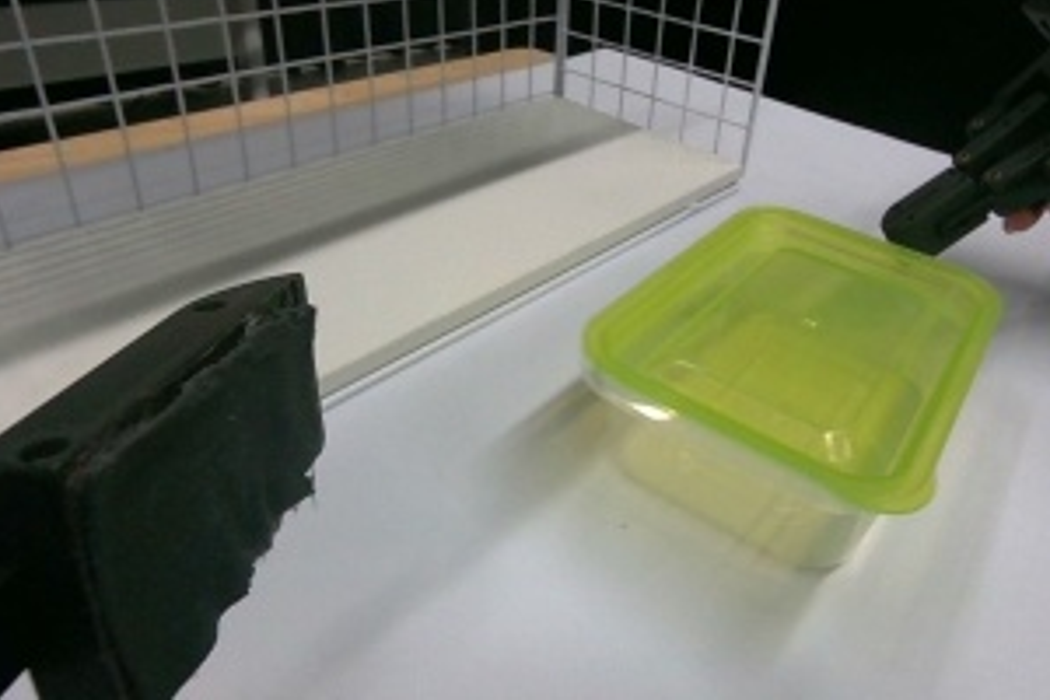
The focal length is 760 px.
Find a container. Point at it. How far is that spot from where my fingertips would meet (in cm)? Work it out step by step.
Where the fingertips would meet: at (684, 330), depth ≈ 11.4 cm
Container: at (796, 362), depth ≈ 29.9 cm
Forward = object depth - fingertip depth = 29.9 - 11.4 = 18.5 cm
Right of the fingertips ≈ 6.0 cm
Down from the fingertips ≈ 2.5 cm
Distance = √(forward² + right² + down²) = √(18.5² + 6.0² + 2.5²) = 19.6 cm
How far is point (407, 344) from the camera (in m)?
0.293
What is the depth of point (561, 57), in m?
0.529
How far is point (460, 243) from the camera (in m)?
0.353
